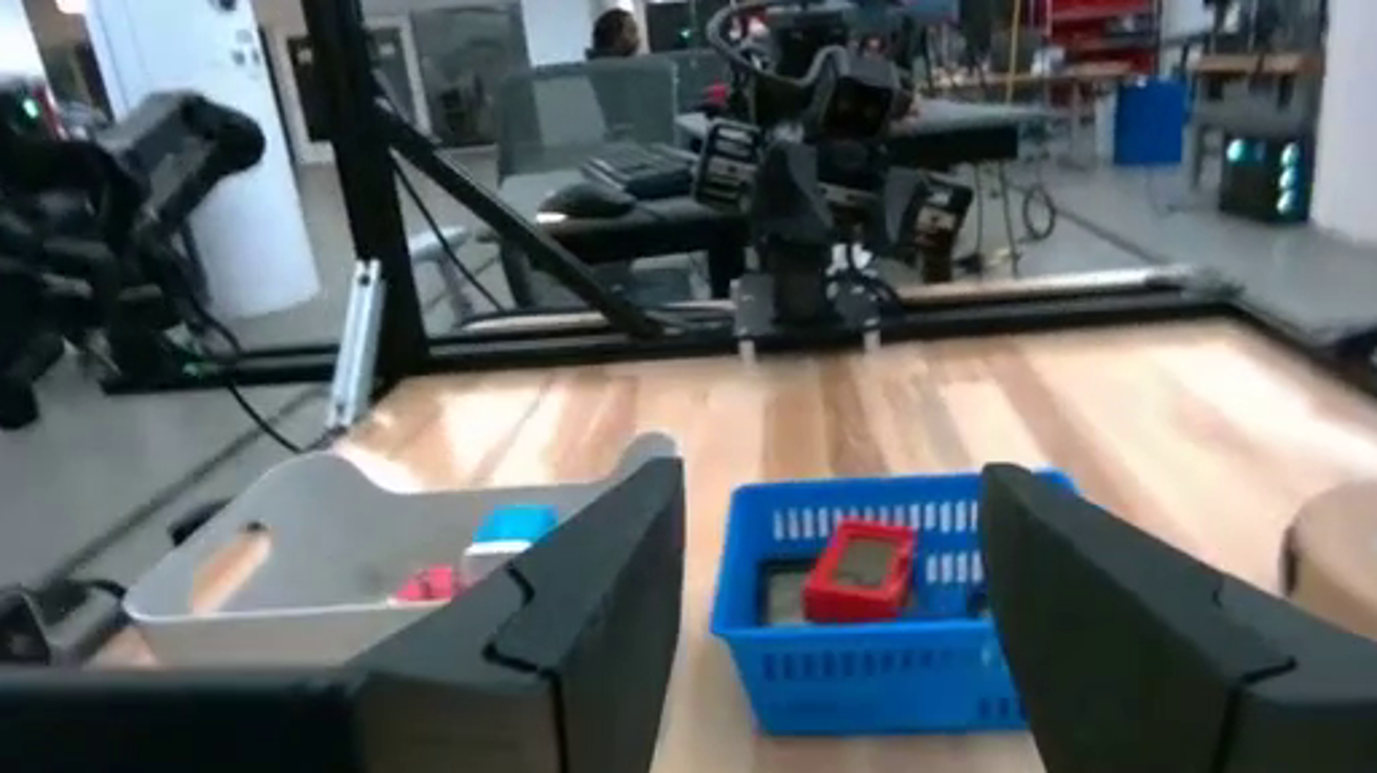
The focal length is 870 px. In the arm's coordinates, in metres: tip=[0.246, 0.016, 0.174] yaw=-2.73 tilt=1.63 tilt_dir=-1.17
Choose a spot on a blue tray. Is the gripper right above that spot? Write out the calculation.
Blue tray: pixel (876, 683)
Going straight down, the gripper lands: below the image
Gap right in the image ≈ 0.018 m
Gap up in the image ≈ 0.166 m
Image right, in the arm's axes = (cos(yaw), sin(yaw)) = (cos(-2.73), sin(-2.73)) = (-0.916, -0.400)
Image up, in the arm's axes = (-sin(yaw), cos(yaw)) = (0.400, -0.916)
Move = gap right × image right + gap up × image up = 0.018 × (-0.916, -0.400) + 0.166 × (0.400, -0.916) = (0.050, -0.159) m
Goal = tip + move = (0.246, 0.016) + (0.050, -0.159) = (0.296, -0.143) m
Length of the move = √(0.050² + (-0.159)²) = 0.167 m
Lined up (within 0.02 m)? 0.167 ≥ 0.02, so no
